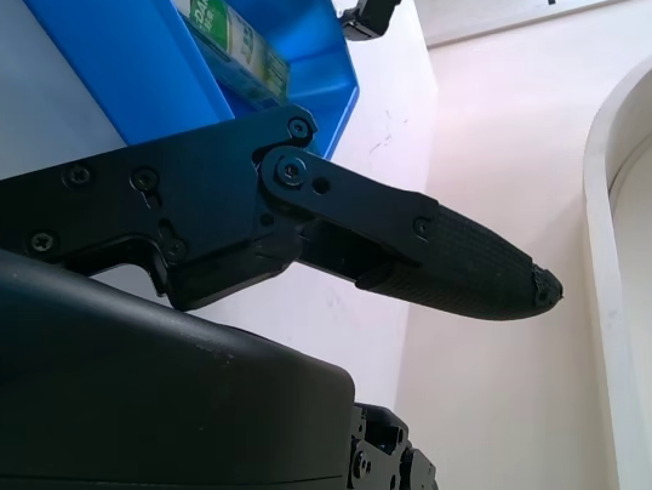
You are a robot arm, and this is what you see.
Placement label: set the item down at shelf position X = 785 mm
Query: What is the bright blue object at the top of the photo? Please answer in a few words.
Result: A blue plastic bin or tray
Query: What's the z-distance of the spot at 600,210 from the camera in cm?
Result: Around 53.1 centimetres
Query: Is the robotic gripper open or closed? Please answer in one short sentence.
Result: The gripper appears to be open.
Query: Would you say the spot at 183,143 sits under 20 centimetres away from the camera? True or false?
Result: True
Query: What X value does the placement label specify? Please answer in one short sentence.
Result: The placement label specifies an X value of 785 mm.
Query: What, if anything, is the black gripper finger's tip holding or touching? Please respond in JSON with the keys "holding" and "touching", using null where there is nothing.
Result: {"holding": null, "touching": null}
